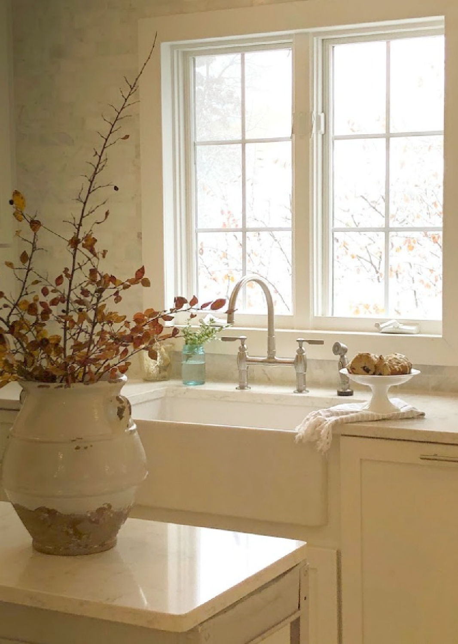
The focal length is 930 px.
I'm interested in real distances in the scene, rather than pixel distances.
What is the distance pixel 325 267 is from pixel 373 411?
897mm

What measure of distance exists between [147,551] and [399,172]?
7.21 ft

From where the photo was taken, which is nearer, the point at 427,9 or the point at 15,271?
the point at 427,9

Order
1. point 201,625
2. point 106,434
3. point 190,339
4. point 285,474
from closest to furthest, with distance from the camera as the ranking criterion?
point 201,625, point 106,434, point 285,474, point 190,339

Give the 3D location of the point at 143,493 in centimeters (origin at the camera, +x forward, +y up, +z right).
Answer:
(299, -55, -27)

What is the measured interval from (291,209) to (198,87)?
2.12ft

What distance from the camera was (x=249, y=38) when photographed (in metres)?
3.54

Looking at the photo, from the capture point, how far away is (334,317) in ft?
11.4

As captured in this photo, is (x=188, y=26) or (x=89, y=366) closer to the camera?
(x=89, y=366)

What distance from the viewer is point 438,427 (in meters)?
2.63

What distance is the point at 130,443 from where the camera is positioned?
59.6 inches

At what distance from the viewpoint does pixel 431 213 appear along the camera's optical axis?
333 cm

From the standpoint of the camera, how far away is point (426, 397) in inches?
124

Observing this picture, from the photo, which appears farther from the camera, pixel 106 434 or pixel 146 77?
pixel 146 77

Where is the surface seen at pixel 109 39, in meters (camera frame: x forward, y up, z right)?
(3.69, 1.12, -0.47)

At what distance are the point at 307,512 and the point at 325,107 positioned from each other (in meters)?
1.54

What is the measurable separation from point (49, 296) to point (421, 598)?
1990 mm

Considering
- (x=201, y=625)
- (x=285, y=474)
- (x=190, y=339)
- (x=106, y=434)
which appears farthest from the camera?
(x=190, y=339)

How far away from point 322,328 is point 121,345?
2.10m

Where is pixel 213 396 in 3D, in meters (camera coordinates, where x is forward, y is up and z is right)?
(3.38, -0.27, -0.06)

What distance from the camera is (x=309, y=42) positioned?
3.40 metres

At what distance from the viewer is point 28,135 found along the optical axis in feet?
12.8

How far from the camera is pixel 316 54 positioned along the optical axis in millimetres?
3436
